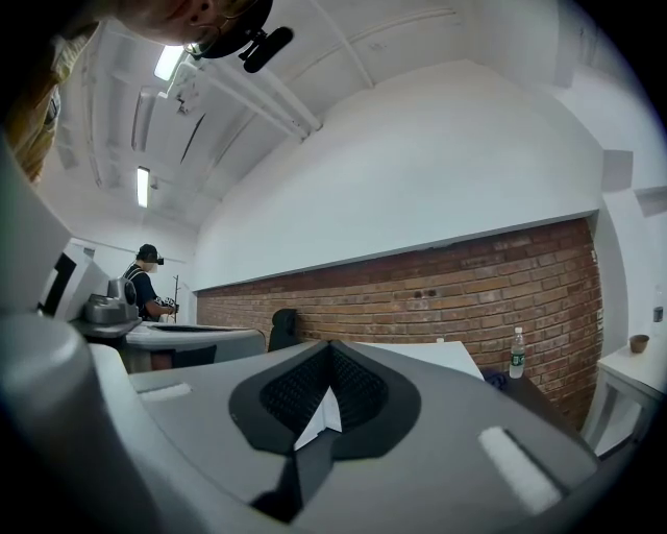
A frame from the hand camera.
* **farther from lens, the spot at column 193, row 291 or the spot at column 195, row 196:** the spot at column 193, row 291
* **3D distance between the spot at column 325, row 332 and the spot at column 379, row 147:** 128.1 centimetres
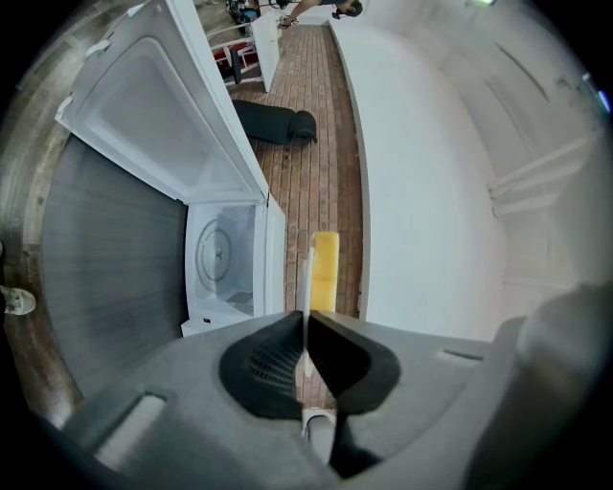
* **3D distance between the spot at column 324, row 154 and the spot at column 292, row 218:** 48.0 centimetres
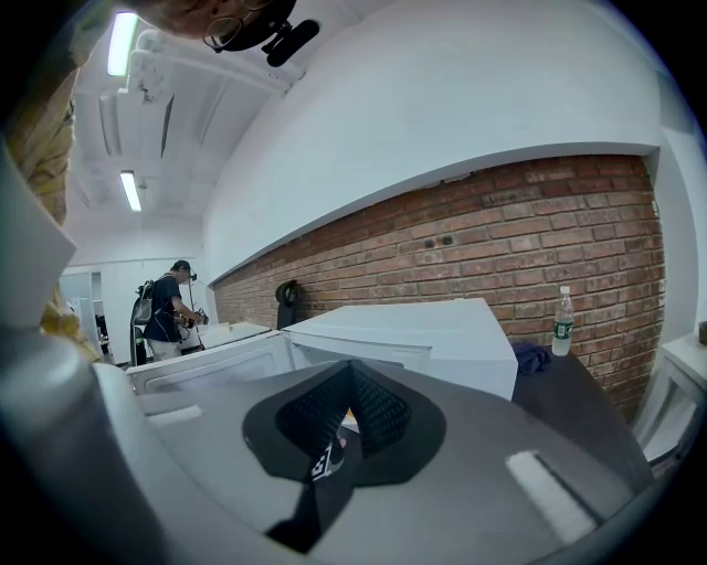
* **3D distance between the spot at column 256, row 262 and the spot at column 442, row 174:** 168.6 centimetres
